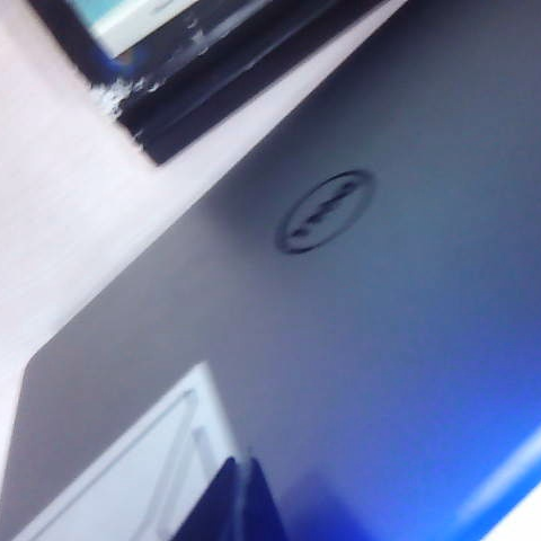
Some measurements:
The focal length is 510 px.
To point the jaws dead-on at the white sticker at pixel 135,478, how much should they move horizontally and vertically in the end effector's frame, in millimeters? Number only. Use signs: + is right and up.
-35, -43

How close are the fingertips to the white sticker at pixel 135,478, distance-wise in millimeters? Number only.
65

